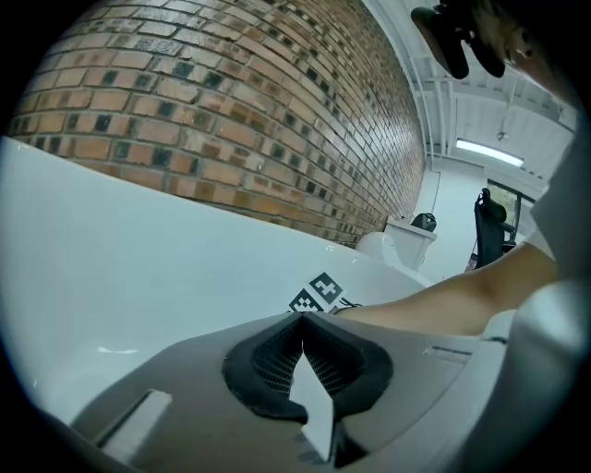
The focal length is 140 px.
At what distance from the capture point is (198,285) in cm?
30.6

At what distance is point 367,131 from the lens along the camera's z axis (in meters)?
0.625

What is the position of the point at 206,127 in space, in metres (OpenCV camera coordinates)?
(-0.228, -0.277, 0.257)

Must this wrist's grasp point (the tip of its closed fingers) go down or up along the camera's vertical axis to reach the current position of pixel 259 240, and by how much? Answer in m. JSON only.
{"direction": "up", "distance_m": 0.044}

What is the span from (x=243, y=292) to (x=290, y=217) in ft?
1.022

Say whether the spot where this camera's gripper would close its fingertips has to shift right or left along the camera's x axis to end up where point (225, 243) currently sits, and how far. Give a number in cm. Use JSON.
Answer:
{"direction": "left", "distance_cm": 19.6}

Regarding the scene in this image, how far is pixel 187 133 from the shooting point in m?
0.238

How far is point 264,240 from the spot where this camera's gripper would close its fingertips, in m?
0.324

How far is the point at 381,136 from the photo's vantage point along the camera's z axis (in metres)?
0.727

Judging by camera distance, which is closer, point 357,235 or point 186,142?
point 186,142

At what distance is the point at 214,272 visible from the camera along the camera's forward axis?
0.333 m

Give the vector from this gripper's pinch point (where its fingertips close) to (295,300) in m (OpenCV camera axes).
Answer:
(-0.012, 0.055, 0.117)

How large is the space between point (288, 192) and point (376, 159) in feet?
2.332

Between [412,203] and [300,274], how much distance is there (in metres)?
2.601

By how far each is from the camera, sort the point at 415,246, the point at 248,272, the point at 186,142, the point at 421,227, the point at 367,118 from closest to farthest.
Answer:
1. the point at 186,142
2. the point at 248,272
3. the point at 367,118
4. the point at 415,246
5. the point at 421,227

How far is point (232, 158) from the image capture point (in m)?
0.330

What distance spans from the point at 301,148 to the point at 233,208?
0.312 m

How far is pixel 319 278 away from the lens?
0.237 m

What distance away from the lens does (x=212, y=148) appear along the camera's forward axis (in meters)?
0.290

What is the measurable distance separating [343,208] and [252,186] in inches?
19.96

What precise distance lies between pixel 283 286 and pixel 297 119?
0.577 metres

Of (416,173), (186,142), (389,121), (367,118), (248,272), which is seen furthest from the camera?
(416,173)

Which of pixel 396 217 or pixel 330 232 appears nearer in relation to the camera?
pixel 330 232

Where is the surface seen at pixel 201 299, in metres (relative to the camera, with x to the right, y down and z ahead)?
(-0.257, 0.168, 0.313)

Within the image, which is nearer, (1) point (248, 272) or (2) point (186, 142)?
(2) point (186, 142)

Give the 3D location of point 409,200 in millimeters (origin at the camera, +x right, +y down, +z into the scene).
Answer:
(1708, -573, 1752)

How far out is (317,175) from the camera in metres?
0.531
